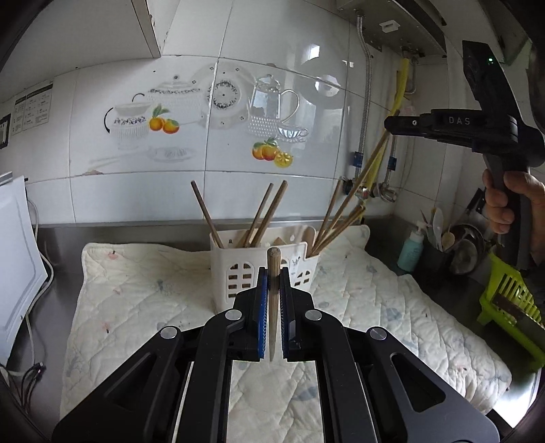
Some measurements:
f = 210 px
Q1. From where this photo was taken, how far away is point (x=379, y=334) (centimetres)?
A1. 6.1

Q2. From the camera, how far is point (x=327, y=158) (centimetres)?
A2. 51.3

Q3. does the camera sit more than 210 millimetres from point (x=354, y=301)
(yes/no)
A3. Yes

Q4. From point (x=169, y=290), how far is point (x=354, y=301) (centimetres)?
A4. 38.8

